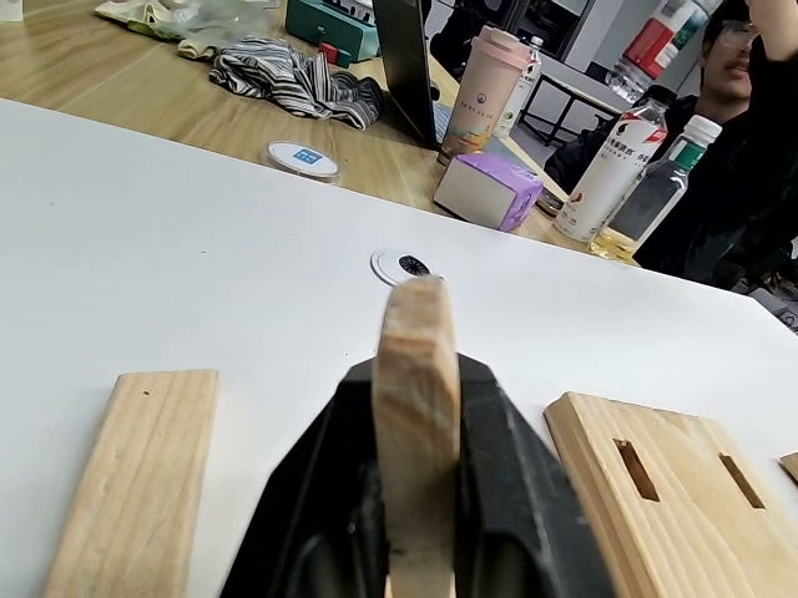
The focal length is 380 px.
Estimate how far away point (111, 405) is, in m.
0.157
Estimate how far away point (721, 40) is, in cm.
80.1
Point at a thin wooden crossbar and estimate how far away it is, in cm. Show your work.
Pixel: (418, 338)
Edge pixels: (375, 436), (459, 436)
Apparent size = 459 − 375 = 84 px
True size ≈ 1.3 cm
Depth = focal length × true size ÷ apparent size = 380 × 1.3 ÷ 84 = 5.9 cm
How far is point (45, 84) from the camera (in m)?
0.360
